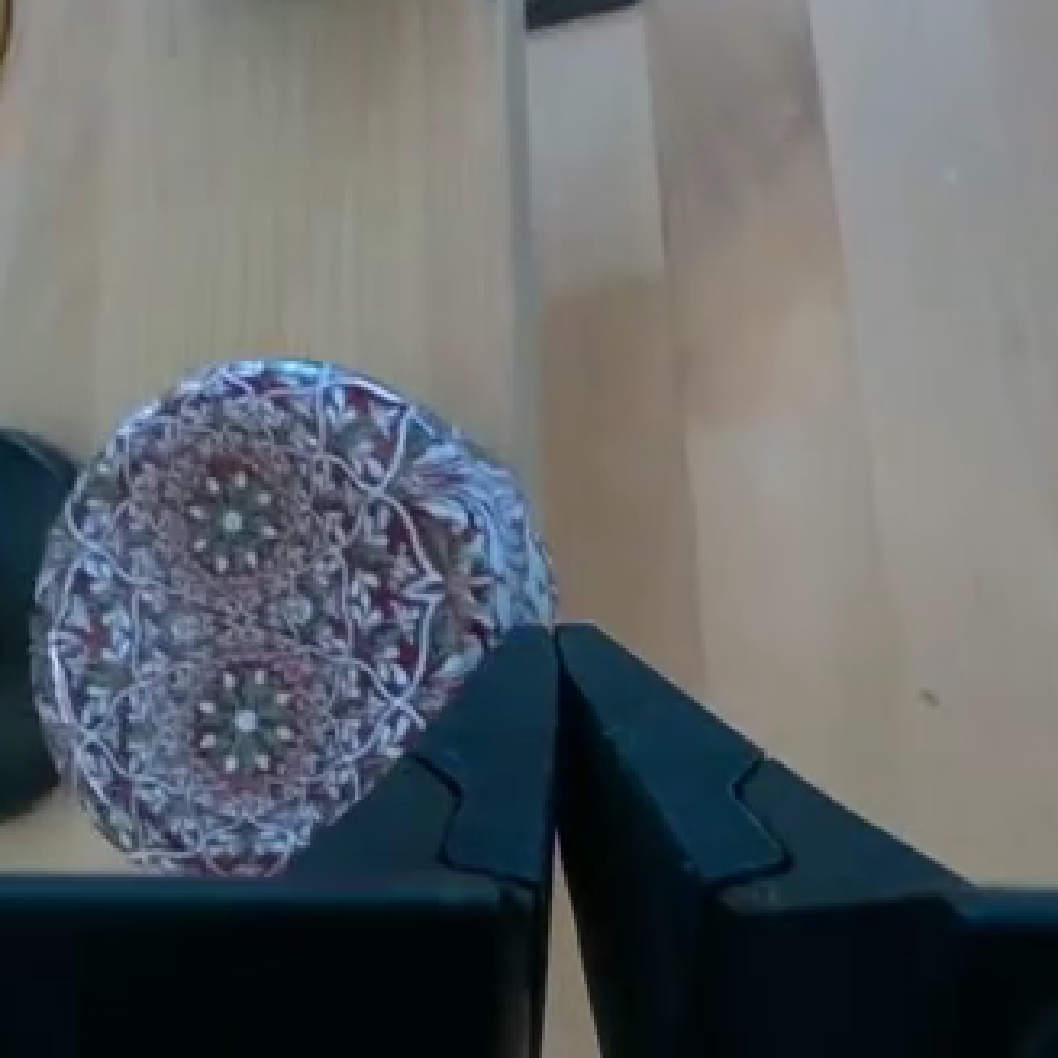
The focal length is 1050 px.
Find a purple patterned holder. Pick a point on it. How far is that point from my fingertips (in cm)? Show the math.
Where the fingertips would meet: pixel (545, 670), depth ~ 11.0 cm
Purple patterned holder: pixel (291, 575), depth ~ 12.5 cm
Forward = object depth - fingertip depth = 12.5 - 11.0 = 1.5 cm
Right of the fingertips ~ -2.9 cm
Down from the fingertips ~ -0.9 cm
Distance = sqrt(forward**2 + right**2 + down**2) = sqrt(1.5**2 + (-2.9)**2 + (-0.9)**2) = 3.4 cm
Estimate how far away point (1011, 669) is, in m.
0.26
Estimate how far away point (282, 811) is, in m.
0.12
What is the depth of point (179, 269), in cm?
18.0
